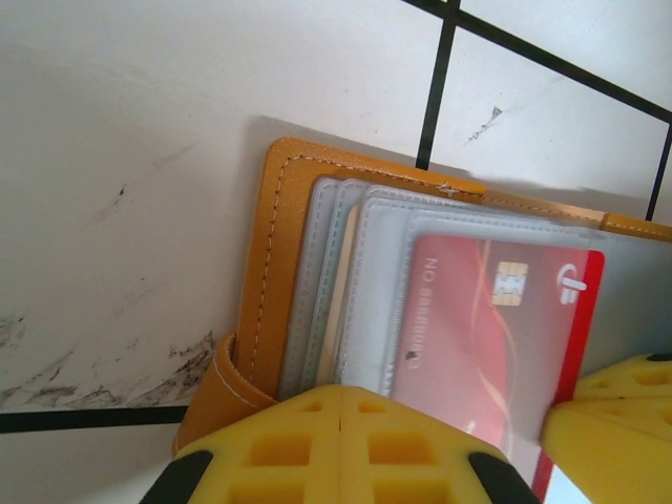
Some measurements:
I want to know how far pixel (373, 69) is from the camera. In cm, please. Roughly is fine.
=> 9 cm
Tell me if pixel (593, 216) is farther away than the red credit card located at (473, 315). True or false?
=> true
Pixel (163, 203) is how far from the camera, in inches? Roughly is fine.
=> 3 in
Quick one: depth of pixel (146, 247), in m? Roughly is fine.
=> 0.08 m
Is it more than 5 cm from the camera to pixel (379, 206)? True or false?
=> true
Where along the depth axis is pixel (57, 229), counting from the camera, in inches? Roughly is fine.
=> 3 in
